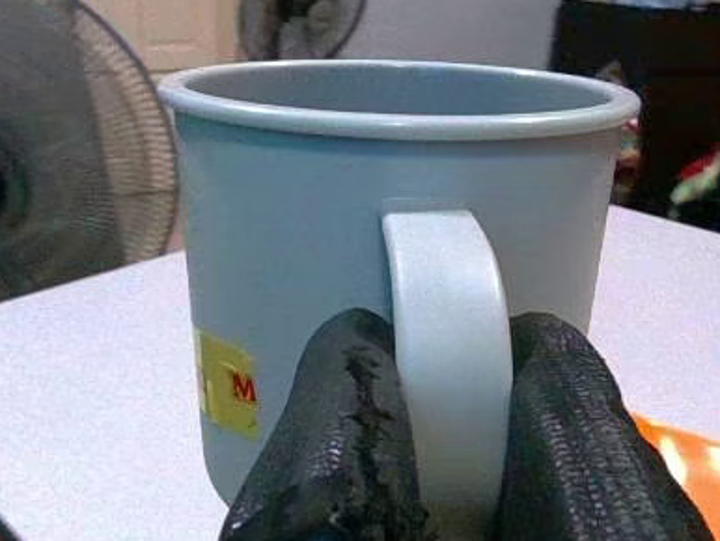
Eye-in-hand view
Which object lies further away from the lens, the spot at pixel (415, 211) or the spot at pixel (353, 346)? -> the spot at pixel (415, 211)
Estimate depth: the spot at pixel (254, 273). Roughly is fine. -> around 12 centimeters
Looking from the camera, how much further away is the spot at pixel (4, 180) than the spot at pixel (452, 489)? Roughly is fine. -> around 75 centimeters
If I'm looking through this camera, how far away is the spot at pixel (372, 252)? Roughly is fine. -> around 10 centimeters
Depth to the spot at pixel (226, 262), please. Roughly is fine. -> around 12 centimeters
